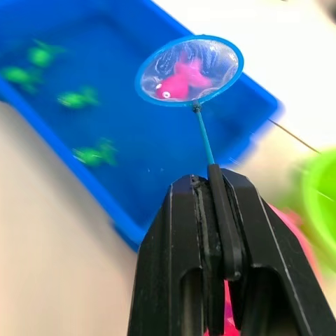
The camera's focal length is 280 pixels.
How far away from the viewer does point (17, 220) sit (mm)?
About 263 mm.
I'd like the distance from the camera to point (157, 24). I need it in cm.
Point (157, 24) sits about 32.7 cm away.
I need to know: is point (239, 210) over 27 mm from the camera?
yes
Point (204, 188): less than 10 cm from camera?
yes
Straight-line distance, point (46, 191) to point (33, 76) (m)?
Straight line: 0.141 m.
